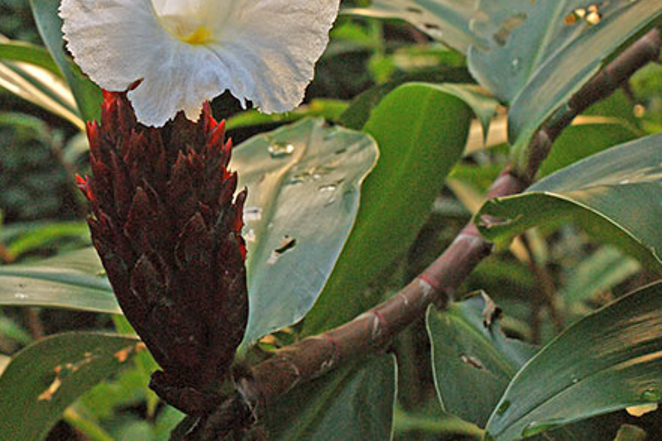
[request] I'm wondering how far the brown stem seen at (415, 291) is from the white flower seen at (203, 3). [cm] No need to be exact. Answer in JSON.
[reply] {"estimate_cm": 15}
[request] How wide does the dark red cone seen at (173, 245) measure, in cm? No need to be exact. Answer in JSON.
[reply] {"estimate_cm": 4}
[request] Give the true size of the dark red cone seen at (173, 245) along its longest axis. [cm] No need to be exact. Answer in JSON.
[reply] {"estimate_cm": 10}
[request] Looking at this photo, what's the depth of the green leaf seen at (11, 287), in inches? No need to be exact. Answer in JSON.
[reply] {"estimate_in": 17}
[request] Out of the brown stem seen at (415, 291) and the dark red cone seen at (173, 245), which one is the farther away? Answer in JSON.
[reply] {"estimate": "brown stem"}
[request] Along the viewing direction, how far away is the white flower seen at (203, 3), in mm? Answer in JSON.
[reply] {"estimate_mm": 354}
